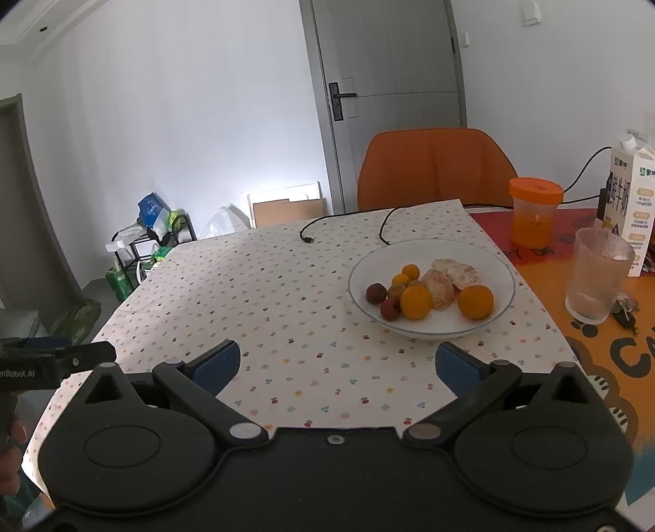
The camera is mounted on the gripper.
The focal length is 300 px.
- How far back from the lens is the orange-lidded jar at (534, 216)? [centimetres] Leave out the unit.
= 42.3
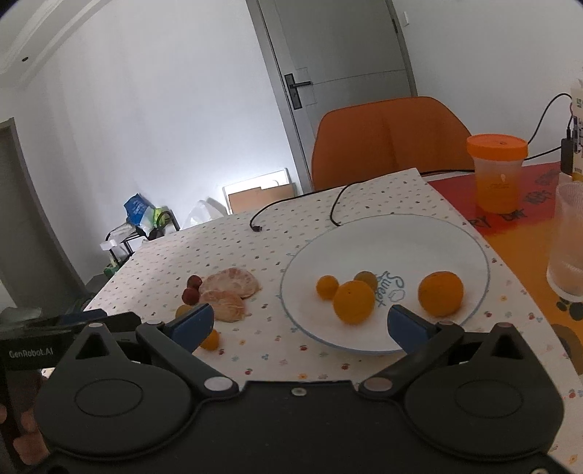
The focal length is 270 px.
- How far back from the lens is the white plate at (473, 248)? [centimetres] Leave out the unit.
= 23.2
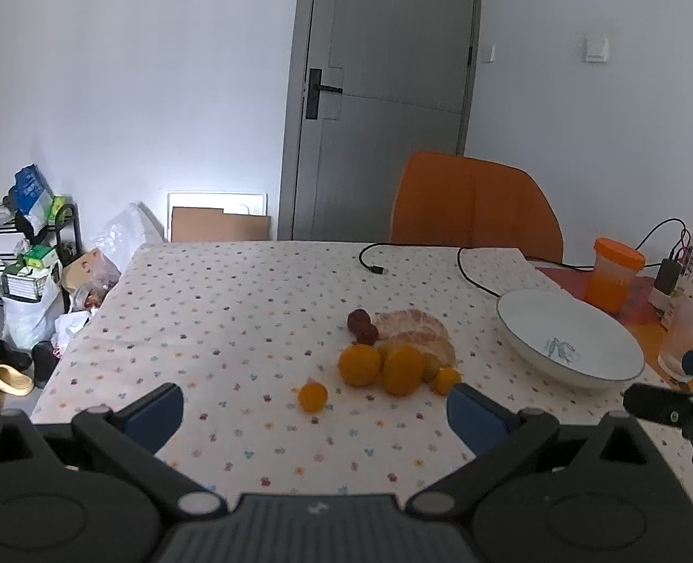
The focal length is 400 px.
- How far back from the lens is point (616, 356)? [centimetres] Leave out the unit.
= 41.1
